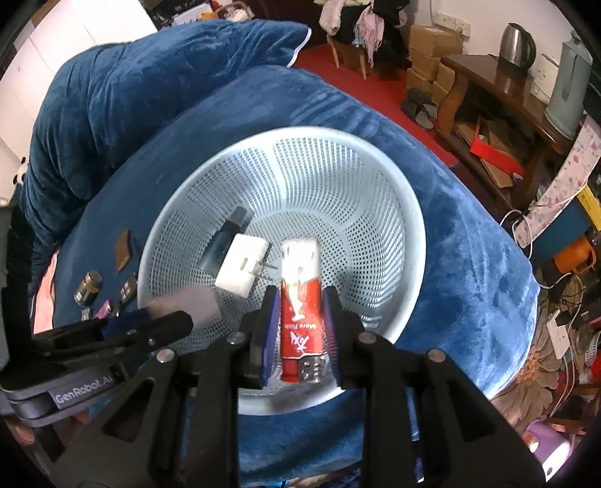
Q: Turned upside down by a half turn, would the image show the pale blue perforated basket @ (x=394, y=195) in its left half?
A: yes
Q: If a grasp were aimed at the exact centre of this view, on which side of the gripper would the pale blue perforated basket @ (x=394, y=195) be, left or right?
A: right
